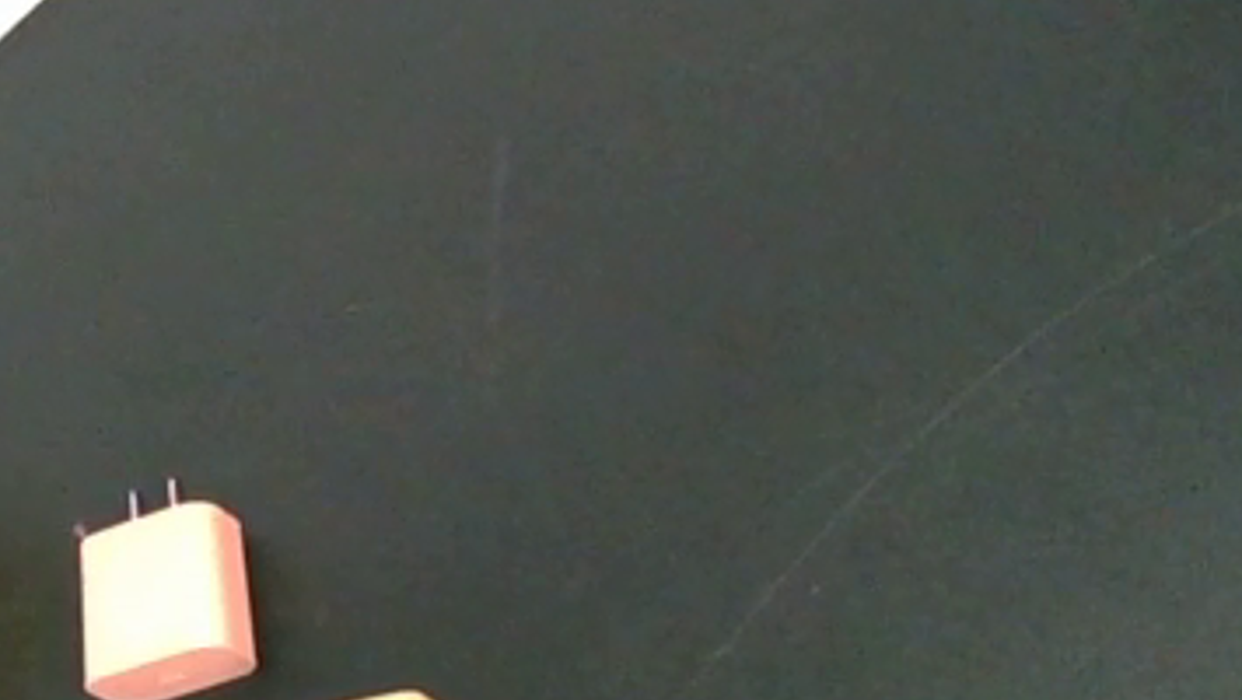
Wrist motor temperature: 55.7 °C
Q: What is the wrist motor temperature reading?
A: 55.7 °C
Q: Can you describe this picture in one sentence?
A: A pinkish plug-in power adapter with metal prongs lies on a dark, scratched surface, with the edge of another light-coloured object just showing at the bottom.
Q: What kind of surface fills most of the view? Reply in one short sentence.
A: It is a dark, nearly black flat surface with a few faint scratches or lines.
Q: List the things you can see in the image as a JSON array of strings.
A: ["pinkish power adapter", "partly visible light orange object", "dark surface"]
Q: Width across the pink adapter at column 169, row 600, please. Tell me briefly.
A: The true width of the pink adapter at column 169, row 600 is 1.8 inches.
